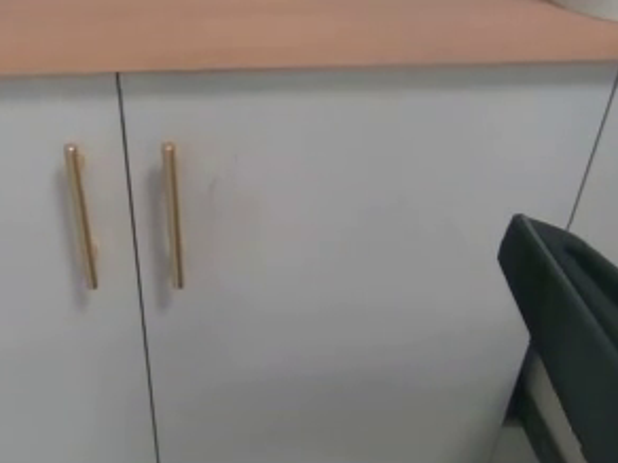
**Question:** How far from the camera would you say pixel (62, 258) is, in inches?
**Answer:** Around 24.9 in.

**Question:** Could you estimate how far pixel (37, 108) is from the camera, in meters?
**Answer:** 0.546 m, roughly.

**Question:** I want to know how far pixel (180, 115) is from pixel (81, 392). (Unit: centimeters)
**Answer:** About 35.2 cm apart.

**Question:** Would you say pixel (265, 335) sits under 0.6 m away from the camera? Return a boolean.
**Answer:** false

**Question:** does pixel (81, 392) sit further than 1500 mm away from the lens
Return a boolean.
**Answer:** false

